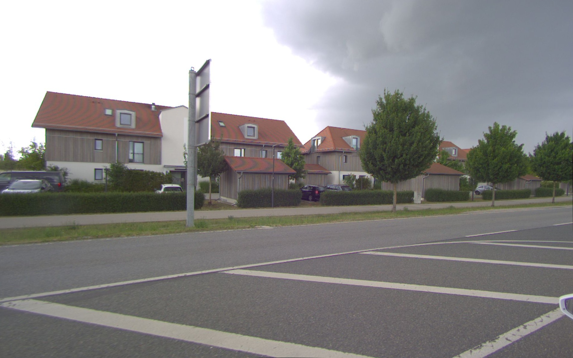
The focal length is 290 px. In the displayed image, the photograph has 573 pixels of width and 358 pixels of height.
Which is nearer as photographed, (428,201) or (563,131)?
(428,201)

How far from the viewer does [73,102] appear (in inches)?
1214

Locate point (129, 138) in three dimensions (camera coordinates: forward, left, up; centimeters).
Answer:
(3046, 1647, 426)

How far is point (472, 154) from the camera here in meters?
25.0

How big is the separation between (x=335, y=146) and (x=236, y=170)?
24425 millimetres

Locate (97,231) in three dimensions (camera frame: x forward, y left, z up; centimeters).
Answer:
(829, 538, -138)

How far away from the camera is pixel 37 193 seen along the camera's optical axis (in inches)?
578

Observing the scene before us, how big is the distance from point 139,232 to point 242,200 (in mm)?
12038

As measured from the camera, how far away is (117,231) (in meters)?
8.43

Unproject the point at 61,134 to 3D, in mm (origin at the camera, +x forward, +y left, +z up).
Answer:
(27704, 21397, 4236)

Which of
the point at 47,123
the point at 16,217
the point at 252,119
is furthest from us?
the point at 252,119

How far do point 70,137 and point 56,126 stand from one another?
1.53m

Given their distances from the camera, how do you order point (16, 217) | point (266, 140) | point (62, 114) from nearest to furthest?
point (16, 217), point (62, 114), point (266, 140)

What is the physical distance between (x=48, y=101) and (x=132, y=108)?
24.7 ft

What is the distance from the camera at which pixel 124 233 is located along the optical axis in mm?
7944

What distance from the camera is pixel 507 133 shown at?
24.1 m

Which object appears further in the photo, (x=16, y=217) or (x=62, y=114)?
(x=62, y=114)

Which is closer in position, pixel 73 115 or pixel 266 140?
pixel 73 115

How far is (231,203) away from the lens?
69.6ft

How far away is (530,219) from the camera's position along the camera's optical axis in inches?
483

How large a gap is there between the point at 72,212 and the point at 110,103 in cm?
2255

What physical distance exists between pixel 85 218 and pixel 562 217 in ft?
69.4

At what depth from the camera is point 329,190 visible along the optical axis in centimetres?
2355
